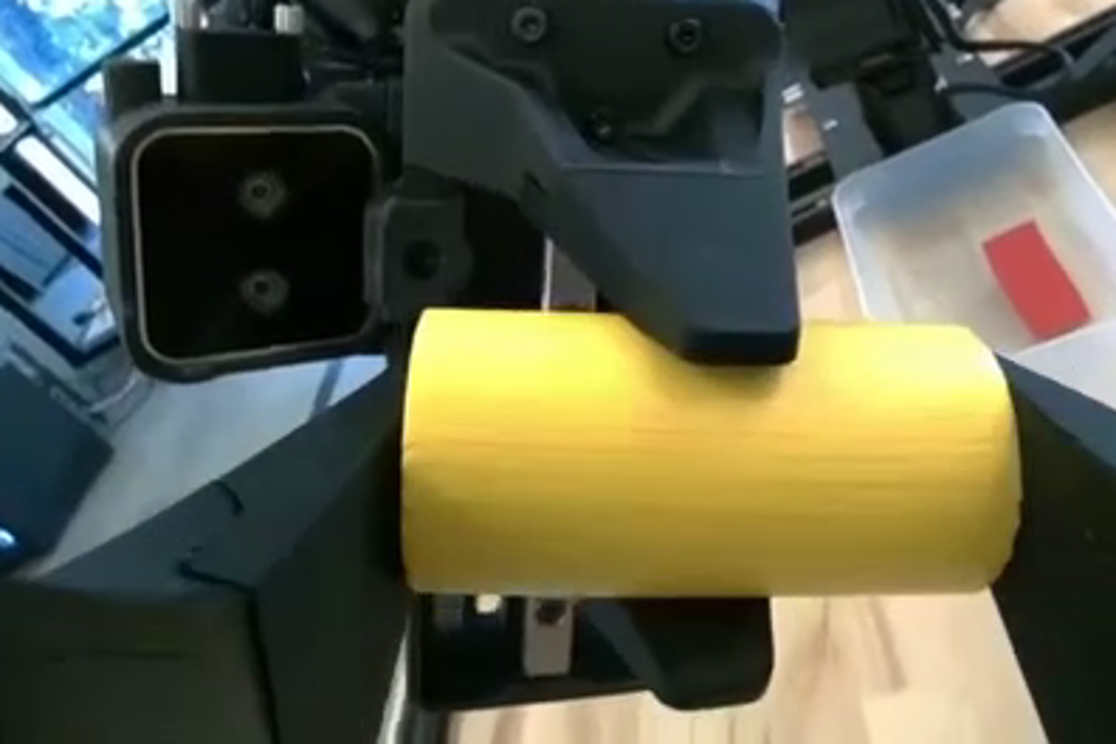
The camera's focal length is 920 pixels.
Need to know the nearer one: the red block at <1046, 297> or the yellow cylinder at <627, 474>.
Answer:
the yellow cylinder
